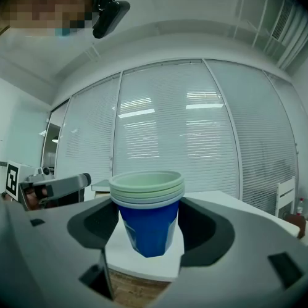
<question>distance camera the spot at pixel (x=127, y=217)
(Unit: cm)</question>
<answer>8.0 cm.</answer>
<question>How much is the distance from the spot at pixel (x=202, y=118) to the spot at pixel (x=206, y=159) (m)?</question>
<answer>0.345 m.</answer>
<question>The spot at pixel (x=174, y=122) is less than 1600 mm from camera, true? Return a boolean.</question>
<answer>True</answer>
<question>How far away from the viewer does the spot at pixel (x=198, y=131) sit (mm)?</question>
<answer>720 mm.</answer>
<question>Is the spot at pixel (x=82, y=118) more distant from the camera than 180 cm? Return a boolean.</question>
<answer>False</answer>
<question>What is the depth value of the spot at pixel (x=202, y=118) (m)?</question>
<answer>0.726 m.</answer>
